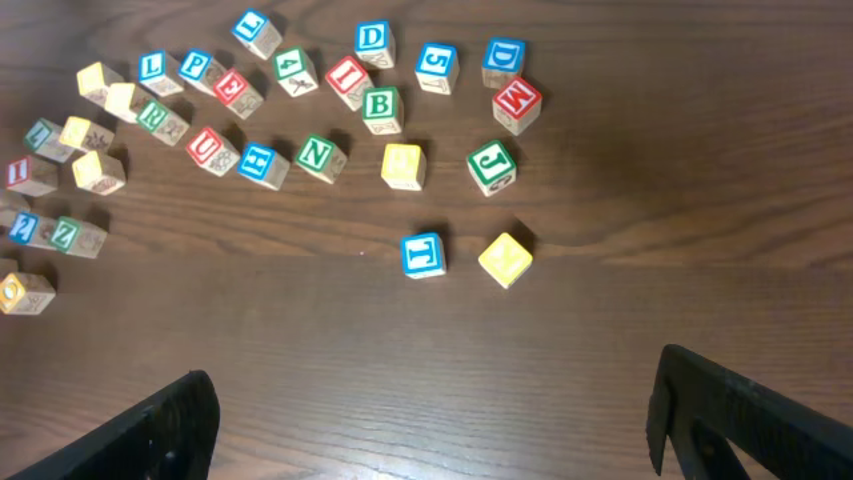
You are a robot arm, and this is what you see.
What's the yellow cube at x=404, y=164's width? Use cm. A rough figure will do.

It's about 3 centimeters across.

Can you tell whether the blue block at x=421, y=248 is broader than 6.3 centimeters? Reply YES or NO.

NO

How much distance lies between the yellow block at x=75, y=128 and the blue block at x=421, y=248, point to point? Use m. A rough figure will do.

About 0.39 meters, straight-line.

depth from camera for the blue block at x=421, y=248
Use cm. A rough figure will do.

About 34 centimeters from the camera.

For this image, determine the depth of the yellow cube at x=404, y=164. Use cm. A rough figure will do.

I'd say 36 centimeters.

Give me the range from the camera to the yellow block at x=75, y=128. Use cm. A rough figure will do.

Around 44 centimeters.

